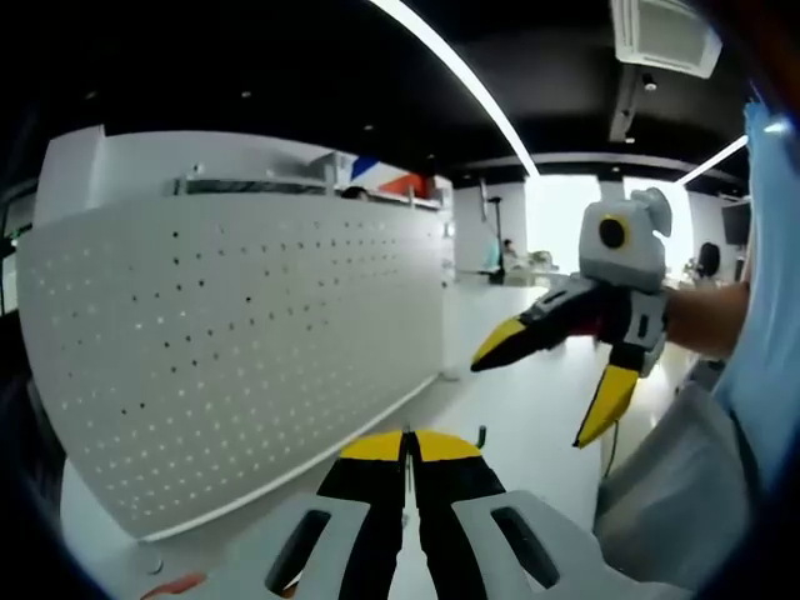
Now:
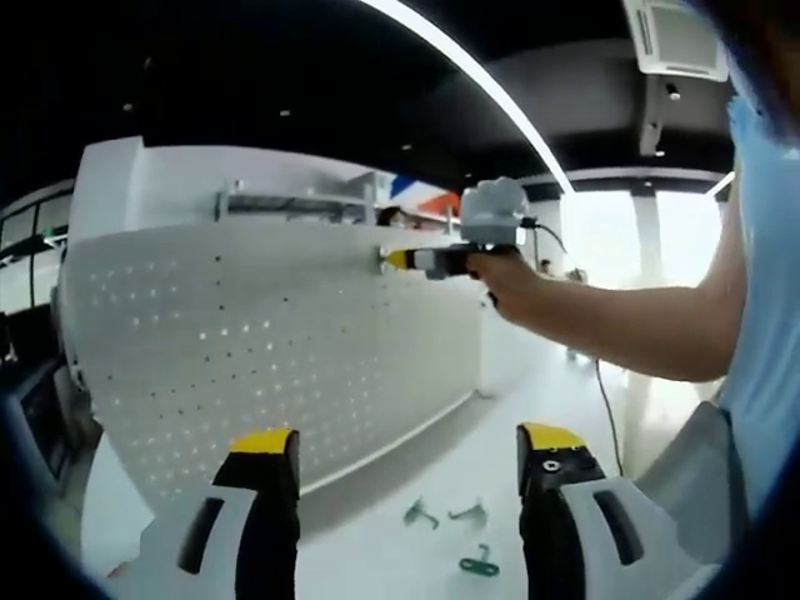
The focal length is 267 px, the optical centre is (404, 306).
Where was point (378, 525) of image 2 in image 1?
hidden
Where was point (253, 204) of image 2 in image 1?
[212, 187]
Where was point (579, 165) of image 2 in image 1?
[546, 149]
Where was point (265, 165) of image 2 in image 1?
[225, 149]
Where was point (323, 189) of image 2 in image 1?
[283, 171]
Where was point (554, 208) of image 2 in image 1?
[518, 190]
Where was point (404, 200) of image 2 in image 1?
[365, 181]
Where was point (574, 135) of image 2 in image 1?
[543, 119]
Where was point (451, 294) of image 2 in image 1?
[413, 273]
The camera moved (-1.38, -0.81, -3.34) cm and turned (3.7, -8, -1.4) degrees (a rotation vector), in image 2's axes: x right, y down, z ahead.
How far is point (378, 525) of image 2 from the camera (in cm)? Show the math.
Same point in image 1: hidden, so can't triangulate
Depth ≈ 24.9 cm
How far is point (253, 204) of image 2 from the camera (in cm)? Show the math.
Same point in image 1: (212, 187)
Lens distortion: too large to triangulate
Depth ≈ 200.4 cm
